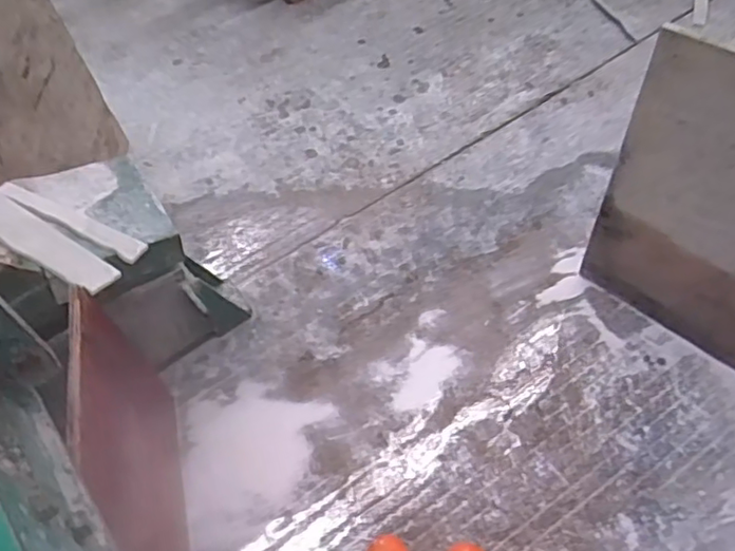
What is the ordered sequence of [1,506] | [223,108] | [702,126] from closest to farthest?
[1,506] < [702,126] < [223,108]

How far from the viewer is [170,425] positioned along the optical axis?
1.152 meters

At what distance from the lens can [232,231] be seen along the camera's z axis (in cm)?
153.6

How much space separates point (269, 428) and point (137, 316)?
1.081ft

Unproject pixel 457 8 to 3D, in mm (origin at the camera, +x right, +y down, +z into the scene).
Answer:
(273, -808, 1944)

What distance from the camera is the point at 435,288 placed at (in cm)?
139.3

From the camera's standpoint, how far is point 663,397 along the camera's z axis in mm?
1224

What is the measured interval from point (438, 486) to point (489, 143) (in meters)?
0.874

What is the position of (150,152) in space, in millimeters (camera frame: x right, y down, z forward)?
(-576, -326, 1682)

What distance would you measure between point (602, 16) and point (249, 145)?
107.7 centimetres

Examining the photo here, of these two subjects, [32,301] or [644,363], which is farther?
[644,363]

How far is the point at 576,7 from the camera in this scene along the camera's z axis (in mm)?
1900

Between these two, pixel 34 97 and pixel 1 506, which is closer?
pixel 1 506

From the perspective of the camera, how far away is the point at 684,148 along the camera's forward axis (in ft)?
3.302

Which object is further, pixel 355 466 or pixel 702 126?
pixel 355 466

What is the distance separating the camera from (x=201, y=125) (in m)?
1.736

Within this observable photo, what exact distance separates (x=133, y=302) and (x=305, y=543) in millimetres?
520

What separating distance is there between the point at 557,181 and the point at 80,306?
111.8 centimetres

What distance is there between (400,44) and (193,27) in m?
0.663

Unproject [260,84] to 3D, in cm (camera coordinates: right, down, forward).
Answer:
(-30.5, -54.2, 181.2)

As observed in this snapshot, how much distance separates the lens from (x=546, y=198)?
1.531 meters

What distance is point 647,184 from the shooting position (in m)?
1.095

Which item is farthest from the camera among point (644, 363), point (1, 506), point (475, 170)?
point (475, 170)
